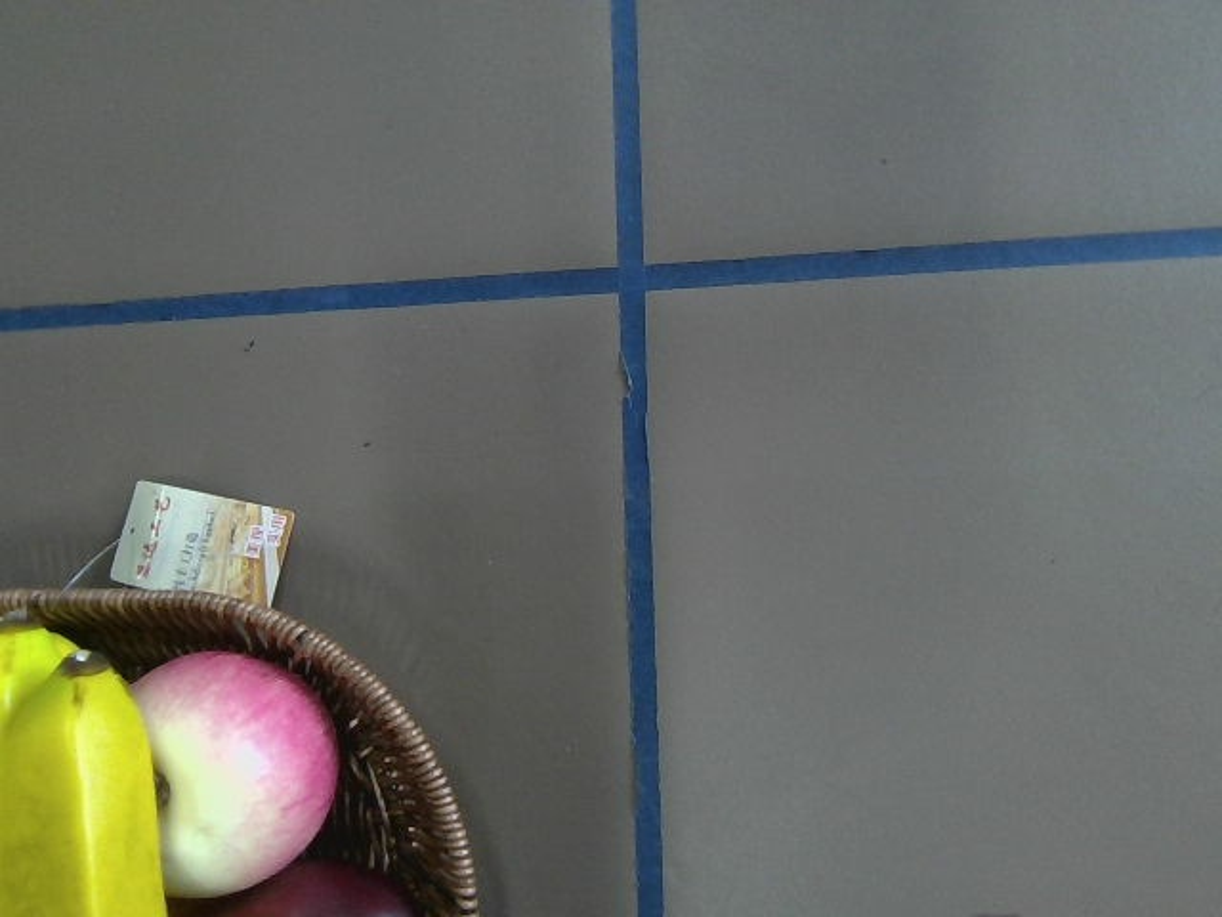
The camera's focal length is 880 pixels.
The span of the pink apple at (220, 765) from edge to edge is 0.056 m.
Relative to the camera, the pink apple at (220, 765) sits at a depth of 0.282 m.
